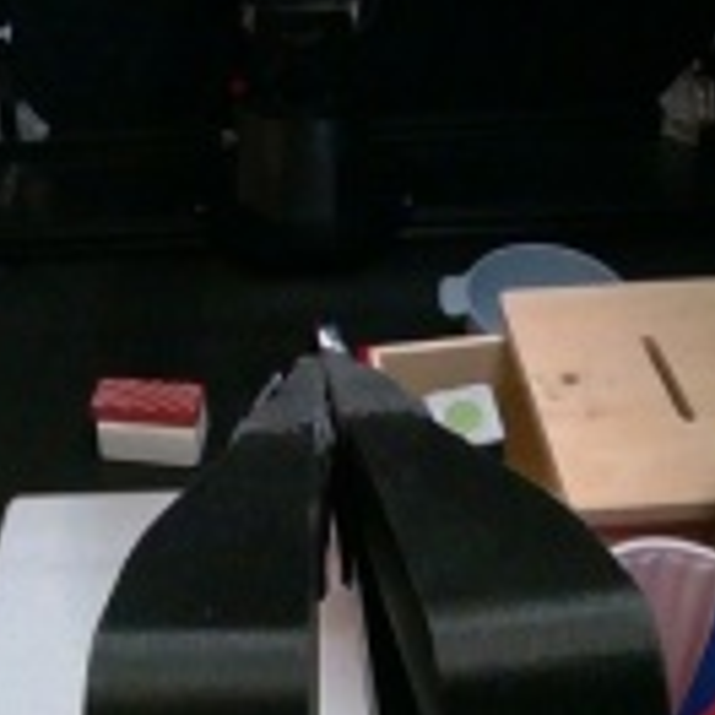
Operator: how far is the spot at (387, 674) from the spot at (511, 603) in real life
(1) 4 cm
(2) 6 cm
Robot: 1
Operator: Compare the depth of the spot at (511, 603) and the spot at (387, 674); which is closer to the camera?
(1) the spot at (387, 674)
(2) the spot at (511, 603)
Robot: 2
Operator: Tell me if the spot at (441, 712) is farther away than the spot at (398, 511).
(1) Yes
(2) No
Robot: 2
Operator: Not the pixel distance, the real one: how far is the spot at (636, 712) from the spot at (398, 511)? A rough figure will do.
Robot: 3 cm
